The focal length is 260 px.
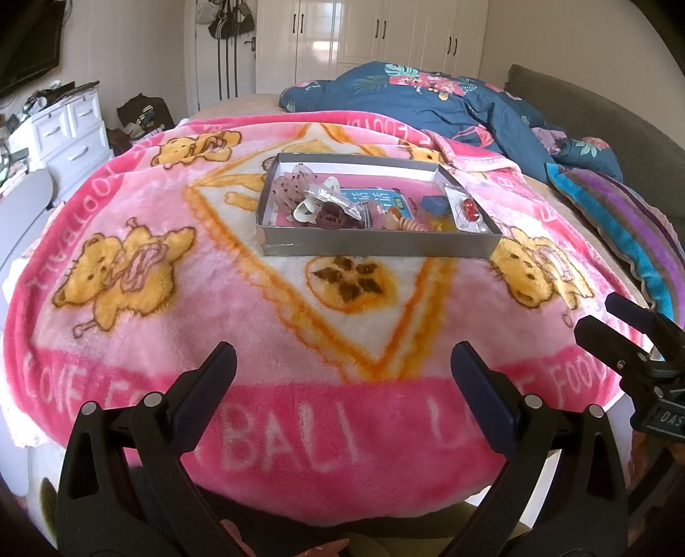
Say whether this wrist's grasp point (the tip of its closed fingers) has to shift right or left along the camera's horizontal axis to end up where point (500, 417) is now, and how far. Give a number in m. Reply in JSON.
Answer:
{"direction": "right", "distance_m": 0.050}

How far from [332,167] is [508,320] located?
1.200 ft

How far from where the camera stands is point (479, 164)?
0.545m

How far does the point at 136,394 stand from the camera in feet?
0.484

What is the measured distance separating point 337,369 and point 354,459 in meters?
0.071

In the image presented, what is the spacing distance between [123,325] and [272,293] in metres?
0.163

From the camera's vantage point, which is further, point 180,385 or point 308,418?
point 308,418

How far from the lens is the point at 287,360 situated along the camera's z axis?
19.3cm

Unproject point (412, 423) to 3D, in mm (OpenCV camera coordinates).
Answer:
(52, 112, 168)

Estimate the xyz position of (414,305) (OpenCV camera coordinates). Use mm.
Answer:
(69, 31, 245)

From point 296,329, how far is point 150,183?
0.413 m

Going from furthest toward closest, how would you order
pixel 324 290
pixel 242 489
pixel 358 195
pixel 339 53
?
pixel 339 53
pixel 358 195
pixel 324 290
pixel 242 489

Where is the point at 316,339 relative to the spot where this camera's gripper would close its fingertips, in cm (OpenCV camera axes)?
(-2.1, 1.9, 8.0)

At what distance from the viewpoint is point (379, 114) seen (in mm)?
579

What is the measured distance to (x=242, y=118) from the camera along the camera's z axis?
0.632 m

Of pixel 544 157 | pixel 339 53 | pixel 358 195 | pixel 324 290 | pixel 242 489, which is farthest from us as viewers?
pixel 339 53

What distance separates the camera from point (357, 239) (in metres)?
0.277

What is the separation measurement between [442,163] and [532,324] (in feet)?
1.444

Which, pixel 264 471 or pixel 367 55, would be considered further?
pixel 367 55

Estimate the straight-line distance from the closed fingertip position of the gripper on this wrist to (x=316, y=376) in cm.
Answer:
7.3

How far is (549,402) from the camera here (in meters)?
0.172

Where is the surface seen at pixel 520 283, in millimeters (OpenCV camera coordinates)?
(228, 13, 282)

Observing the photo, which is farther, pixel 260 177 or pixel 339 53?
pixel 339 53

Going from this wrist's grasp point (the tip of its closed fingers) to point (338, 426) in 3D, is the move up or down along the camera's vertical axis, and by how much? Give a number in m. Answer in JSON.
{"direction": "down", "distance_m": 0.073}

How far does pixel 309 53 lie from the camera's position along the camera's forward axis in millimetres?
1890

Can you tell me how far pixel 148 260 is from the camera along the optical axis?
24.3 centimetres

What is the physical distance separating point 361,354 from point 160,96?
3.054m
